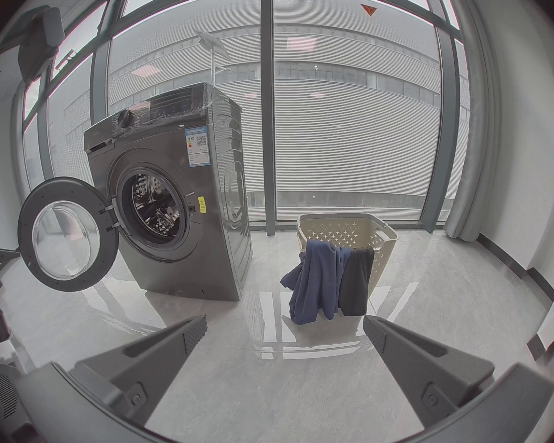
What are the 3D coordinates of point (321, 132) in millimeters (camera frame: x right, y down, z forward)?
(315, -643, 1123)

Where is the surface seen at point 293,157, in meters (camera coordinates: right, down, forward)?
(0.123, -0.475, 1.206)

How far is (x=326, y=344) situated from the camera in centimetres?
52.5

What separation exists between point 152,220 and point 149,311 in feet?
1.56

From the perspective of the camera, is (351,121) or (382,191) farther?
(382,191)

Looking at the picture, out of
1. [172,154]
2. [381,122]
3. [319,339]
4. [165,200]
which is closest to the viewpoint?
[172,154]

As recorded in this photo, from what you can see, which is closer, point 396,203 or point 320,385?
point 320,385

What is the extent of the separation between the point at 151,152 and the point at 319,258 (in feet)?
2.08

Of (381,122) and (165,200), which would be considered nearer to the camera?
(165,200)

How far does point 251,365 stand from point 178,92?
889mm

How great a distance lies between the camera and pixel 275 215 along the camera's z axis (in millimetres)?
1236

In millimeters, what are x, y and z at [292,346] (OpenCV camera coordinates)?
(55, 464, 530)

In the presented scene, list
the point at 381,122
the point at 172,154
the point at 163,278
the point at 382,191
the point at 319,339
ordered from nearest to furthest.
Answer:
the point at 172,154
the point at 319,339
the point at 163,278
the point at 381,122
the point at 382,191

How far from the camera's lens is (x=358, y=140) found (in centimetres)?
113.2

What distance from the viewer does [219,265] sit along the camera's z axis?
2.035 ft

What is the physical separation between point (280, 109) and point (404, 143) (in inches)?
40.40

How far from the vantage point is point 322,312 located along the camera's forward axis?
660mm

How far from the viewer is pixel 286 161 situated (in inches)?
48.06

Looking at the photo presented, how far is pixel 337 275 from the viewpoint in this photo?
528mm

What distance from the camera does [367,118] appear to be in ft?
3.46

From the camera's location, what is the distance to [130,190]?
564 mm

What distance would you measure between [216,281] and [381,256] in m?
0.67

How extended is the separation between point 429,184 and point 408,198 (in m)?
0.26
